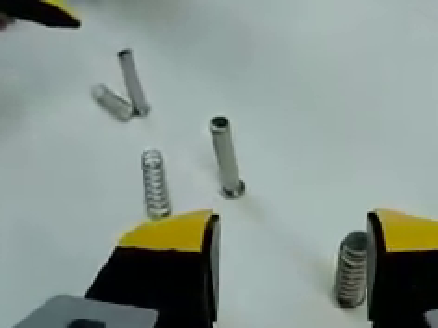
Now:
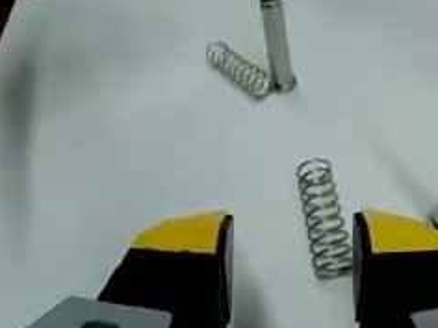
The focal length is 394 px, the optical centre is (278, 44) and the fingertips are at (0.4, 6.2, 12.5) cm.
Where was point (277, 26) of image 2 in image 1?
[131, 73]
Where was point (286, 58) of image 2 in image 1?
[140, 94]
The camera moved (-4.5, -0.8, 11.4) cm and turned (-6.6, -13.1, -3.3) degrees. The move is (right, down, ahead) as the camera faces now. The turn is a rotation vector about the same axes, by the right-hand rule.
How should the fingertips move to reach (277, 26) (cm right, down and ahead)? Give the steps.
In image 1: (131, 73)
Lens distortion: too large to triangulate
Depth ~ 20.4 cm
Right of the camera = (x - centre x) * depth / focal length = (277 - 278) * 20.4 / 394 = -0.1 cm
Down from the camera = (y - centre y) * depth / focal length = (26 - 44) * 20.4 / 394 = -0.9 cm
Offset = (right, down, depth) - fingertips = (-0.1, -0.9, 20.4) - (0.4, 6.2, 12.5) = (-0.5, -7.1, 7.9) cm
Between the fingers? no
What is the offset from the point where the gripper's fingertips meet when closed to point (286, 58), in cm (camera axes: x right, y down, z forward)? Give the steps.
In image 1: (140, 94)
Lens distortion: too large to triangulate
Depth ~ 21.7 cm
Right of the camera = (x - centre x) * depth / focal length = (286 - 278) * 21.7 / 394 = 0.4 cm
Down from the camera = (y - centre y) * depth / focal length = (58 - 44) * 21.7 / 394 = 0.8 cm
Offset = (right, down, depth) - fingertips = (0.4, 0.8, 21.7) - (0.4, 6.2, 12.5) = (0.0, -5.4, 9.2) cm
Between the fingers? no
